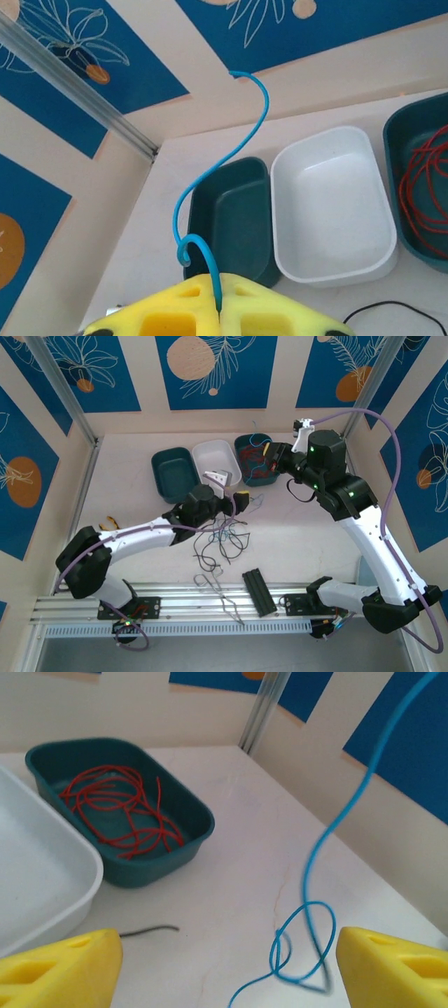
[request] Tell me how far into the scene the spot at (242, 112) sits, measured from the camera.
A. 78.2 cm
B. 111.4 cm
[reply] A
[request] From this vantage point, how far off is the spot at (63, 188)?
A. 80.8 cm
B. 24.4 cm
C. 44.4 cm
D. 13.4 cm
[reply] A
[request] How far apart, point to point, are the spot at (242, 112) and the spot at (369, 313)?
A. 423.6 cm
B. 48.3 cm
C. 99.7 cm
D. 205.5 cm
[reply] B
[request] Find the real distance, not the image one, between the spot at (276, 92) and the spot at (301, 68).
A. 8.1 cm
B. 5.1 cm
[reply] A
[request] Length of the straight line joining the spot at (63, 188) and the spot at (11, 206)?
A. 12.2 cm
B. 25.7 cm
[reply] A
[request] Does the spot at (369, 313) or the spot at (11, 206) sit farther from the camera?
A. the spot at (369, 313)
B. the spot at (11, 206)
[reply] B
